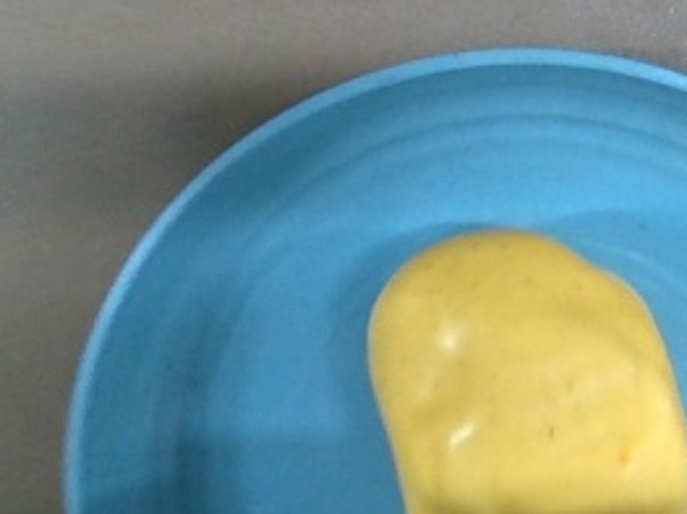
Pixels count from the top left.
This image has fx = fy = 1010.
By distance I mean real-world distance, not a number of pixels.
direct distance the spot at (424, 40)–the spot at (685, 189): 6.5cm
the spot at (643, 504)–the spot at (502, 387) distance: 3.5cm
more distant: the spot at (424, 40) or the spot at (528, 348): the spot at (424, 40)
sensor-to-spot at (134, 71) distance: 23.6cm
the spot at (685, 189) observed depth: 20.4cm
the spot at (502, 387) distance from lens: 17.7cm
